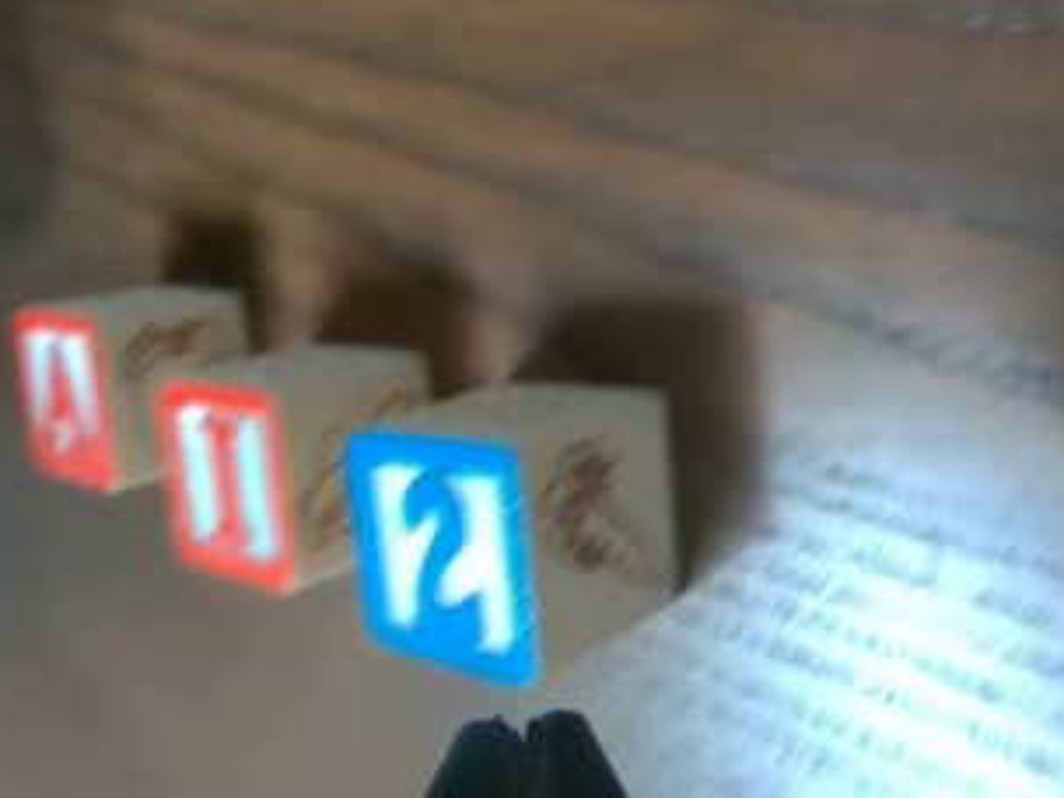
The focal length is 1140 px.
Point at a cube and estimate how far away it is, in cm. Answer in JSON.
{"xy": [505, 481], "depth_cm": 12.8}
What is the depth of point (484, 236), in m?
0.163
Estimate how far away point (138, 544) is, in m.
0.250
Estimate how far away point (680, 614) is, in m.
0.153
